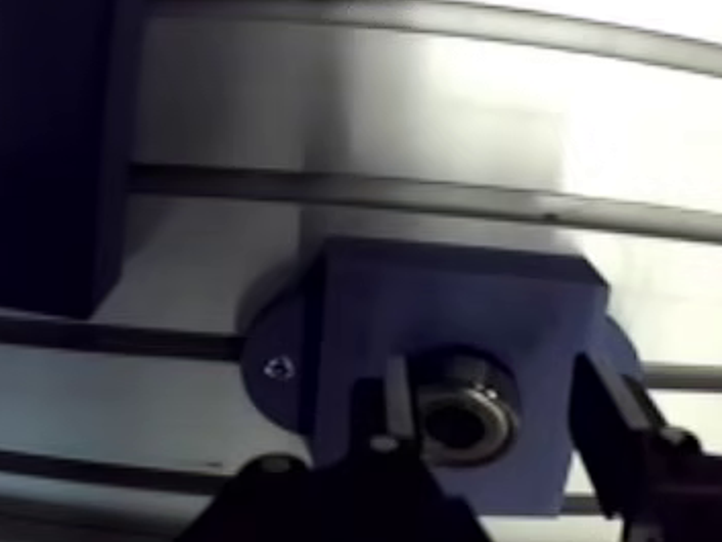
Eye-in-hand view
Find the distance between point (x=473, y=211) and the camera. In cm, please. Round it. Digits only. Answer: 22
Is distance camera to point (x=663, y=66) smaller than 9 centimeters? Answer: No
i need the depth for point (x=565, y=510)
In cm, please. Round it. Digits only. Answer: 25
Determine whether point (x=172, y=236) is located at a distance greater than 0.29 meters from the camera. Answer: No
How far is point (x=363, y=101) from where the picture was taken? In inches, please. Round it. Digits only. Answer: 8
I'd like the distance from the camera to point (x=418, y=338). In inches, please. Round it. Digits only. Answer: 8
